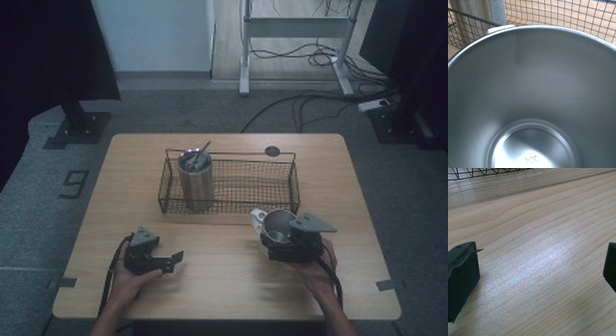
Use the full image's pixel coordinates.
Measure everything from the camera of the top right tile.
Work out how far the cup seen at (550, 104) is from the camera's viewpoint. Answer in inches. It's 4.6 in away.
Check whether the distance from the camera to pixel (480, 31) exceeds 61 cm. Nope
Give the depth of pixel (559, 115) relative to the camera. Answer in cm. Roughly 11.8 cm from the viewpoint.
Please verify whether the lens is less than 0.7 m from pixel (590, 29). Yep
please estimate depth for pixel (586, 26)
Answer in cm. Estimated at 35.3 cm.
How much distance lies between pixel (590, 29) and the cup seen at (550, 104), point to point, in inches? My estimate is 11.0 in.
